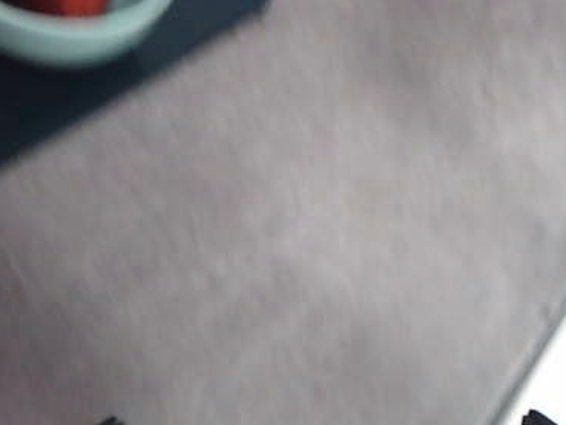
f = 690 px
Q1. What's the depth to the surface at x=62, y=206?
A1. Approximately 33.6 centimetres

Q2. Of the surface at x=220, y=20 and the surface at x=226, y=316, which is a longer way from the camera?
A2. The surface at x=220, y=20

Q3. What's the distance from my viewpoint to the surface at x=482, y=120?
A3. Approximately 47.7 centimetres

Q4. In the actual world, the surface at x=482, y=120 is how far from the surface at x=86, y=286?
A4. Approximately 29.0 centimetres

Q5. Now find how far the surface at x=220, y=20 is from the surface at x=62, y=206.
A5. Approximately 15.3 centimetres

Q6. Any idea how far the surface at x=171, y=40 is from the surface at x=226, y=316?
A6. Approximately 16.1 centimetres

